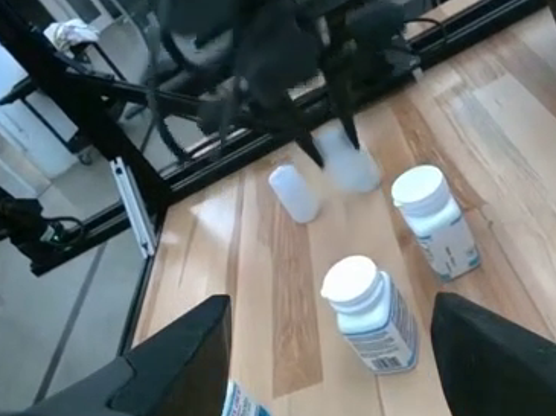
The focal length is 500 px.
Along the gripper's pointing direction, how far is the fingertip plane from the small white-capped bottle at pixel (375, 319)? Tell me briefly.
Answer:
193 millimeters ahead.
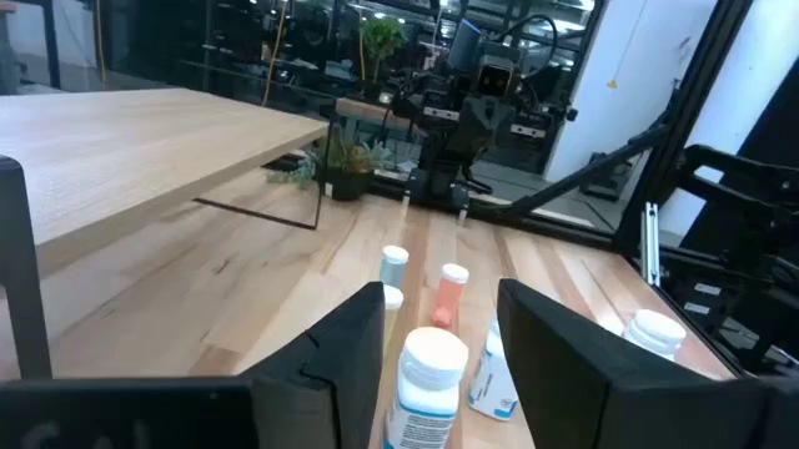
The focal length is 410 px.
Along the gripper's pointing direction, how far is the fingertip plane from the chunky white bottle at pixel (420, 417)? Tell me briefly.
Answer:
87 millimeters ahead.
